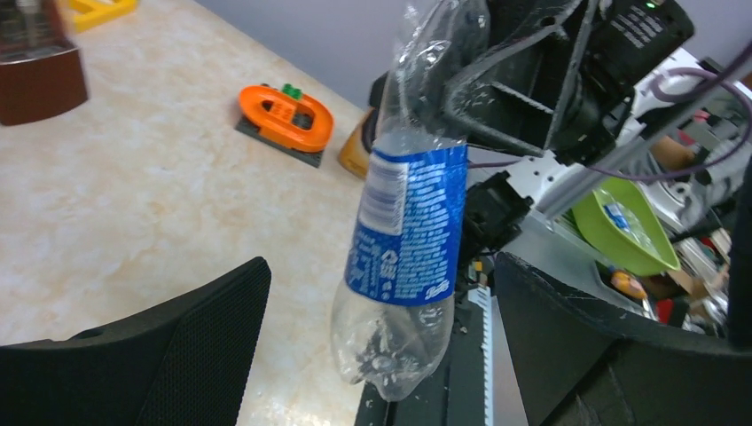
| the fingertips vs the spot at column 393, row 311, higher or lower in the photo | higher |
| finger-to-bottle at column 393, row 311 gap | 50 mm |
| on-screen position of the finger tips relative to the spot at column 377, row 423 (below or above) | above |
